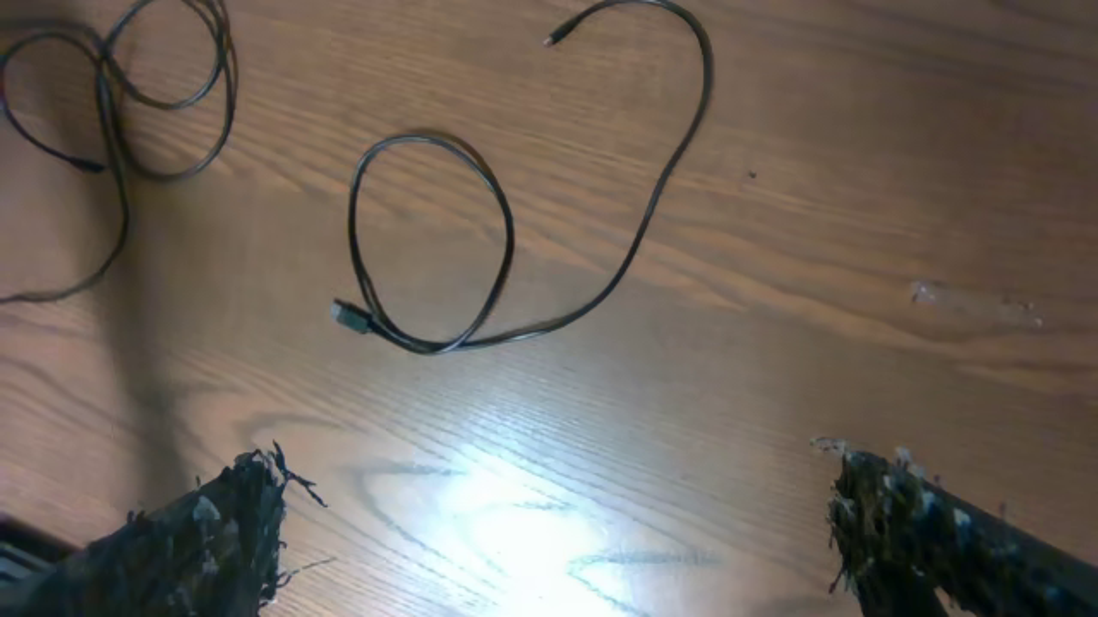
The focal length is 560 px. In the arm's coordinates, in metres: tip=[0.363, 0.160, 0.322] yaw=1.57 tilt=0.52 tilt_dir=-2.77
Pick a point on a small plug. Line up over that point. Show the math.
Small plug: pixel (352, 317)
Going straight down, the gripper lands at: (634, 376)
Error right in the picture ~ -0.231 m
Error up in the picture ~ 0.044 m
Picture right, in the arm's axes = (cos(yaw), sin(yaw)) = (cos(1.57), sin(1.57)) = (0.001, 1.000)
Picture up, in the arm's axes = (-sin(yaw), cos(yaw)) = (-1.000, 0.001)
Move = error right * picture right + error up * picture up = -0.231 * (0.001, 1.000) + 0.044 * (-1.000, 0.001) = (-0.044, -0.231) m
Target = tip + move = (0.363, 0.160) + (-0.044, -0.231) = (0.319, -0.071) m
Length of the move = sqrt((-0.044)**2 + (-0.231)**2) = 0.235 m
Lined up to begin with (within 0.02 m)? 0.235 >= 0.02, so no
